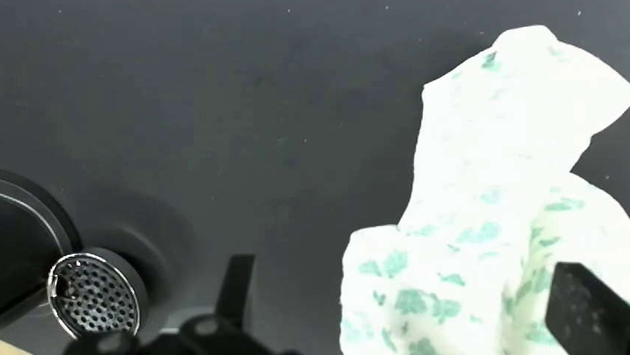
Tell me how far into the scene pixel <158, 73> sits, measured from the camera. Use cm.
40.9
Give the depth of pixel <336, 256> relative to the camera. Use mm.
412
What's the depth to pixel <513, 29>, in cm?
34.1
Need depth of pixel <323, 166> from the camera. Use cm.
39.6
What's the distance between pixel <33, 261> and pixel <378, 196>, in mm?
291
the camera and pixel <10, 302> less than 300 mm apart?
No.
